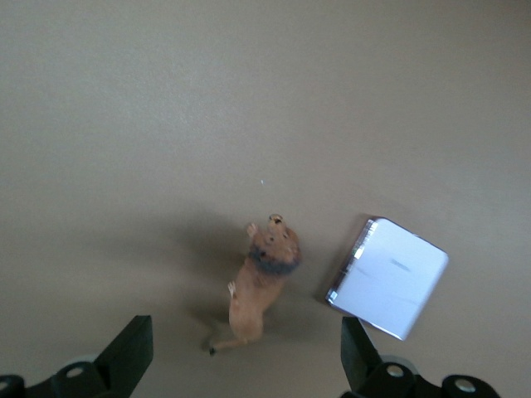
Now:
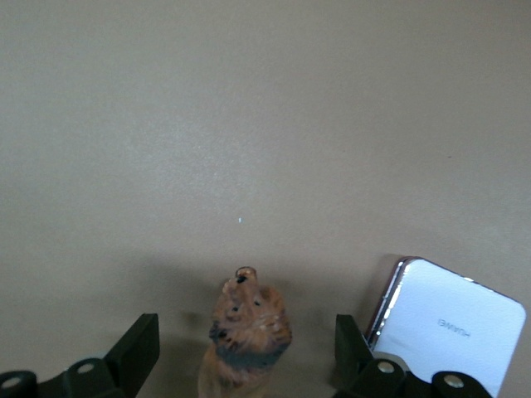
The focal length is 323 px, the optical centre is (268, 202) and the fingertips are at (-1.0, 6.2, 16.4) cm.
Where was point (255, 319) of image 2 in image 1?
[285, 245]
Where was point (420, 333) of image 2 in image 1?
[378, 267]
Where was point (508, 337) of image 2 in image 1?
[434, 272]
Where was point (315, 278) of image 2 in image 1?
[311, 227]
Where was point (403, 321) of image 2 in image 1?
[368, 259]
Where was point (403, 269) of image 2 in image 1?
[372, 224]
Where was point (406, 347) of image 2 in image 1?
[367, 275]
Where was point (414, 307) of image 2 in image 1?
[376, 250]
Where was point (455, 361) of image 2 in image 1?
[398, 286]
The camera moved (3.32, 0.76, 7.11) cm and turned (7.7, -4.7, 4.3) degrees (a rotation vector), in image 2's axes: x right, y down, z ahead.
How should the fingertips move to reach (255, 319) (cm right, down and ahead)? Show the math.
Match in image 1: (285, 245)
Lens distortion: small
With the camera's turn undone = (285, 245) rotated by (-7.7, 4.7, -4.3) degrees = (318, 288)
Shift in x = 318 − 255 = 63 px
Pixels from centre = 318 − 268 = 50 px
Depth = (focal length × move right − pixels from centre × move ahead) / shift = (323 × 3.32 − 50 × 7.11) / 63 = (1072.36 − 355.5) / 63 = 716.86 / 63 = 11.4 cm
Right of the camera = (x − centre x) × depth / focal length = (255 − 268) × 11.4 / 323 = -0.5 cm
Down from the camera = (y − centre y) × depth / focal length = (319 − 202) × 11.4 / 323 = 4.1 cm
Offset = (right, down, depth) − fingertips = (-0.5, 4.1, 11.4) − (-1.0, 6.2, 16.4) = (0.5, -2.1, -5.0) cm
Would closing now pinch that exact spot? no
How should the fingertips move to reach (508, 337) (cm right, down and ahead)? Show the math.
Match in image 1: (434, 272)
Lens distortion: small
With the camera's turn undone = (434, 272) rotated by (-7.7, 4.7, -4.3) degrees = (483, 309)
Shift in y = 309 − 337 = -28 px
Pixels from centre = 309 − 202 = 107 px
Depth = (focal length × move down − pixels from centre × move ahead) / shift = (323 × 0.76 − 107 × 7.11) / (-28) = (245.48 − 760.77) / (-28) = -515.29 / (-28) = 18.4 cm
Right of the camera ≈ 13.8 cm
Down from the camera ≈ 7.8 cm
Offset = (right, down, depth) − fingertips = (13.8, 7.8, 18.4) − (-1.0, 6.2, 16.4) = (14.8, 1.6, 2.0) cm
Would closing now pinch that exact spot? no
